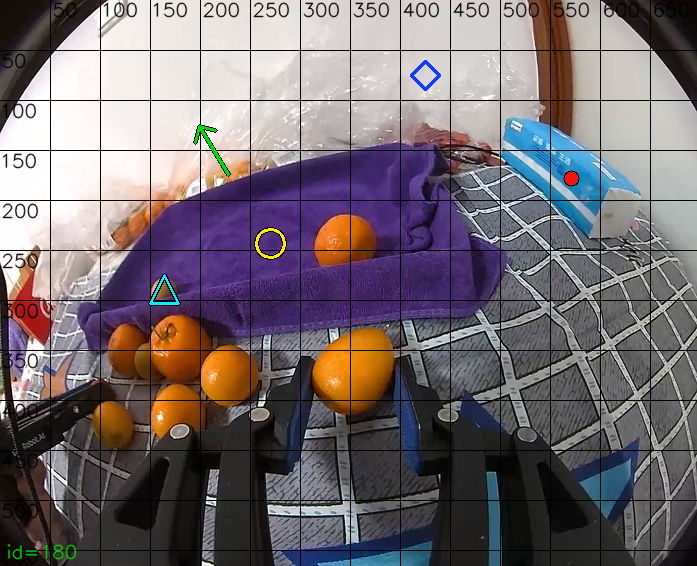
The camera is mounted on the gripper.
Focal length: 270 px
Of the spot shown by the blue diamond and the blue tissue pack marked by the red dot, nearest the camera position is the blue tissue pack marked by the red dot.
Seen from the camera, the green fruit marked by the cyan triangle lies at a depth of 0.186 m.
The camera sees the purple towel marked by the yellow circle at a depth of 0.225 m.
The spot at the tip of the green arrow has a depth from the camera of 0.298 m.
